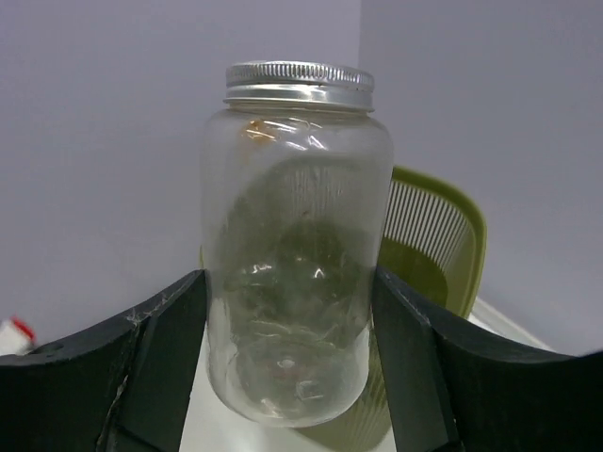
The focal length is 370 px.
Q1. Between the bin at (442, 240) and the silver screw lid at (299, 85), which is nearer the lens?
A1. Going with the silver screw lid.

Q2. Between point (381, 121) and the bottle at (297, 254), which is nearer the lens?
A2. Going with the bottle at (297, 254).

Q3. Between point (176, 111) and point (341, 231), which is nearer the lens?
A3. Going with point (341, 231).

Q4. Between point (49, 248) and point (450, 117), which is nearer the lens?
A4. Going with point (49, 248).

